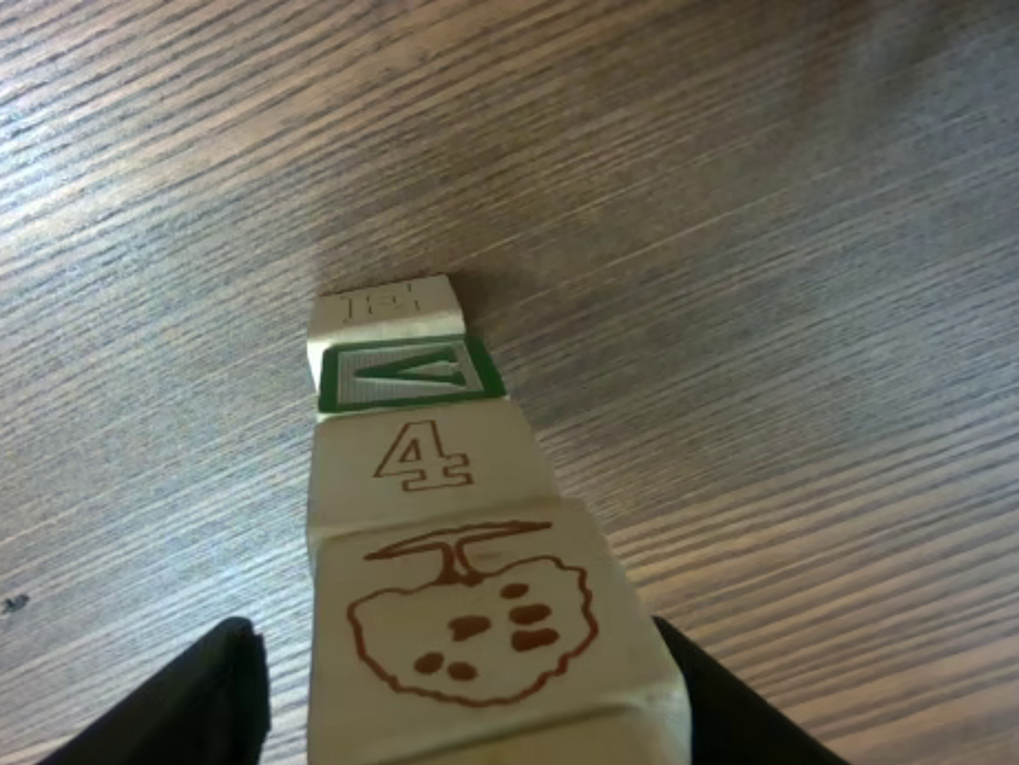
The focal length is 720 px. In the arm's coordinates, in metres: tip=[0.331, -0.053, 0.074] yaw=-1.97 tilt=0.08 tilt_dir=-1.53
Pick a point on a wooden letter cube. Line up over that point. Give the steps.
Wooden letter cube: at (485, 629)
Going straight down, the gripper lands at: (419, 392)
Offset right in the image ≈ 0.003 m
Offset up in the image ≈ 0.019 m, ignoring height (the point only appears below the landing spot because of the viewpoint)
Image right, in the arm's axes = (cos(yaw), sin(yaw)) = (cos(-1.97), sin(-1.97)) = (-0.389, -0.921)
Image up, in the arm's axes = (-sin(yaw), cos(yaw)) = (0.921, -0.389)
Move = offset right * image right + offset up * image up = 0.003 * (-0.389, -0.921) + 0.019 * (0.921, -0.389) = (0.016, -0.010) m
Target = tip + move = (0.331, -0.053) + (0.016, -0.010) = (0.347, -0.063) m
Distance to move = sqrt(0.016^2 + (-0.010)^2) = 0.019 m
Lined up before moving (within 0.02 m)? 0.019 < 0.02, so yes
